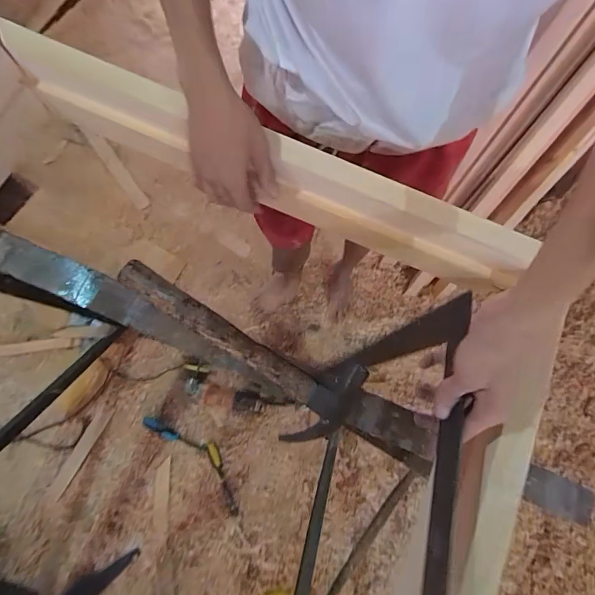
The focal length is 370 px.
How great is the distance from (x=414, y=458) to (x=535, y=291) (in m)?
0.466

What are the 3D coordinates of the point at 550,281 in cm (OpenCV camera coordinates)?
(20.5, -1.3, 30.1)

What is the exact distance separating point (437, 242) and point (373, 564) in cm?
116.4

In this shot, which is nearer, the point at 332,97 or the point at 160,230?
the point at 332,97

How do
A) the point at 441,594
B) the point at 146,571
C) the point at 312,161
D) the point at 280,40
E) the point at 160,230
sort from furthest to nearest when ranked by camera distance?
the point at 160,230, the point at 146,571, the point at 312,161, the point at 280,40, the point at 441,594

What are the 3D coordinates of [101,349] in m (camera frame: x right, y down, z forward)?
(-0.602, 0.160, 1.143)

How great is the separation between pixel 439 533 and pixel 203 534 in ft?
3.565

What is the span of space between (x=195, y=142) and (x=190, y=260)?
3.232 ft

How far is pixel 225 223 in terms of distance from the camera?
1.371m

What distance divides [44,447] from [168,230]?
83.1 centimetres

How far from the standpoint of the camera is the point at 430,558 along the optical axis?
1.080ft

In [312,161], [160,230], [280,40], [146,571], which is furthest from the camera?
[160,230]

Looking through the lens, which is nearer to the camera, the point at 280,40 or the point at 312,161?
the point at 280,40

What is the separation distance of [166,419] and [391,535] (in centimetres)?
82.5

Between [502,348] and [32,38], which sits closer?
[502,348]

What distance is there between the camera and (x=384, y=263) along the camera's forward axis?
4.566ft

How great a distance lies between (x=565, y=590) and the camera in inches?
43.09

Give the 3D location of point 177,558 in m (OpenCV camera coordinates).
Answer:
(-0.370, 0.804, 1.148)

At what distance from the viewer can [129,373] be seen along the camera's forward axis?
1.267m

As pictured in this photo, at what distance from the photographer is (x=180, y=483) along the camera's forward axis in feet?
3.931

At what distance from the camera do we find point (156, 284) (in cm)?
46.3

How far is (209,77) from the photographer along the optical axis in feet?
1.246

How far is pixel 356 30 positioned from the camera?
28.5 centimetres
